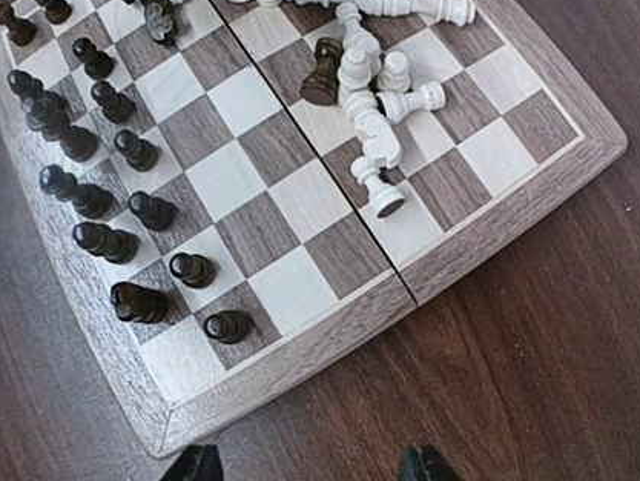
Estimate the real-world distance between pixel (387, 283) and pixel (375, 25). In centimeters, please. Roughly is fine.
13 cm
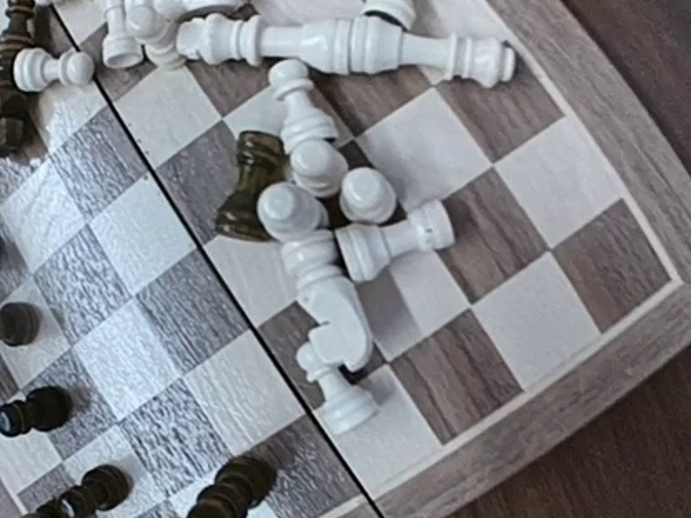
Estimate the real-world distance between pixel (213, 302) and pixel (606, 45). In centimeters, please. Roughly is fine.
17 cm
